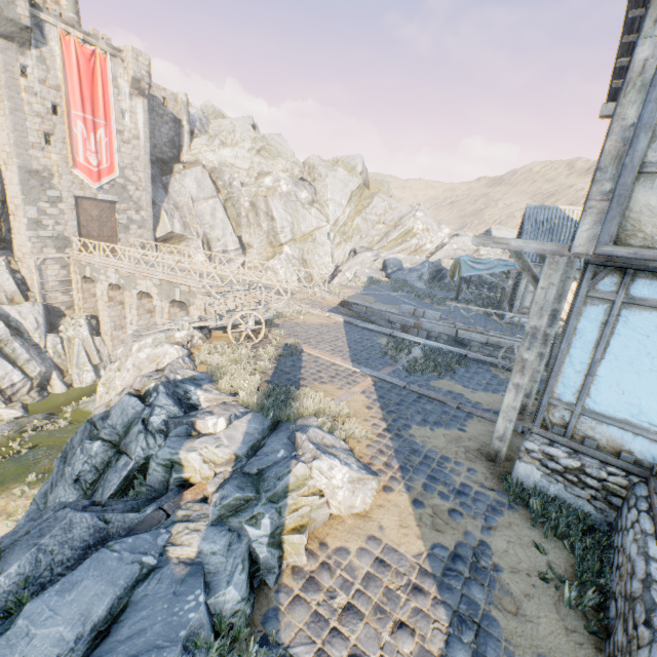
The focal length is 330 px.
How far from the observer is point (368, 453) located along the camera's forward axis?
6.19 metres

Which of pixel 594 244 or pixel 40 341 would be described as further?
pixel 40 341

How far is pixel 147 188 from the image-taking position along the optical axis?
2750 cm

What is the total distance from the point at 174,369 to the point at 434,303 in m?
16.9

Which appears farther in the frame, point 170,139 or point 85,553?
point 170,139

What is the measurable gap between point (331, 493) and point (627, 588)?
3.42m

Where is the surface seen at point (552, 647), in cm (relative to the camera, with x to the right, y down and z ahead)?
(238, 338, 348)

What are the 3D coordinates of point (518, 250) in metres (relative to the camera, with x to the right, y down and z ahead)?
(3.17, -1.29, 5.48)

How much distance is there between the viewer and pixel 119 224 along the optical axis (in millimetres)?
26156

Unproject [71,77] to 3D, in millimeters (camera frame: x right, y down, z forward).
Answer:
(-16574, -16177, 21172)

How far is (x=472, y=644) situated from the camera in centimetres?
343

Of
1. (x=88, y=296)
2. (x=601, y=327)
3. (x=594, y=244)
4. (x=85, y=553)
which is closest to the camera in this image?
(x=85, y=553)

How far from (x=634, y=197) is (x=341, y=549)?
5.71 metres

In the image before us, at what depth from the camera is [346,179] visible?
124ft

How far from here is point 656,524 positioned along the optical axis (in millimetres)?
3857

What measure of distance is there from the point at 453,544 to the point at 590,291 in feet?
13.6

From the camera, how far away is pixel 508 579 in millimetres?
4137

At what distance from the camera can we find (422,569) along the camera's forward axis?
4.14 metres

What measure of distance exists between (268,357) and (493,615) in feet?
24.3

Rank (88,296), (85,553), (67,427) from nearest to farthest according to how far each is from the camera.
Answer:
(85,553), (67,427), (88,296)

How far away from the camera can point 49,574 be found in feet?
11.5

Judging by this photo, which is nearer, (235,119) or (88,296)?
(88,296)

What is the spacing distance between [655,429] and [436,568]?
3650mm
